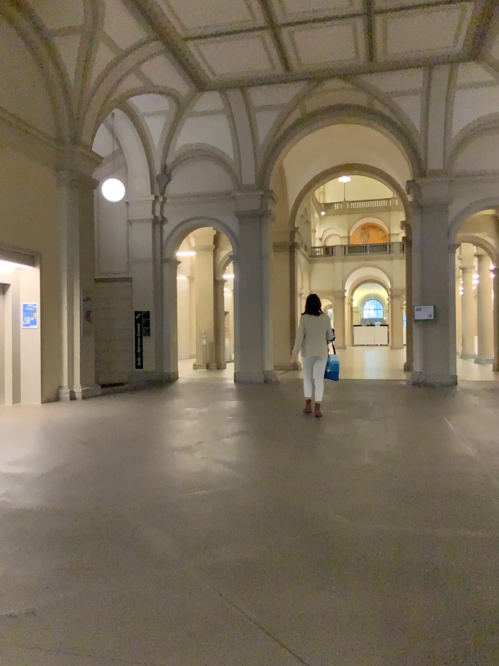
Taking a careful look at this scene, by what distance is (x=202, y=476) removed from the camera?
4426 mm

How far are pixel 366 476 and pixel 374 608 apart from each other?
2073 mm

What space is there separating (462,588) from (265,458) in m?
2.60

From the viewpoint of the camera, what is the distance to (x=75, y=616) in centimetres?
230

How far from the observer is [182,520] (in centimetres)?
343

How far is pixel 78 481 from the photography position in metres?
4.32

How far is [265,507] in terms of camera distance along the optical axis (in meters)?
3.66

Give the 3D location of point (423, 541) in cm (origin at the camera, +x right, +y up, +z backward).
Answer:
(96, -116, -305)

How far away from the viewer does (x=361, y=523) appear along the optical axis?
3.34 meters

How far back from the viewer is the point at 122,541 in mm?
3102

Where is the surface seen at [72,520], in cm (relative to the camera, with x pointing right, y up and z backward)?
(-111, -118, -346)

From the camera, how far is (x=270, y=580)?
2.60m

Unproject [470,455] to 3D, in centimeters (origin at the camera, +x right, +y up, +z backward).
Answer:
(196, -111, -493)

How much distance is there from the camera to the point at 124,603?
239cm
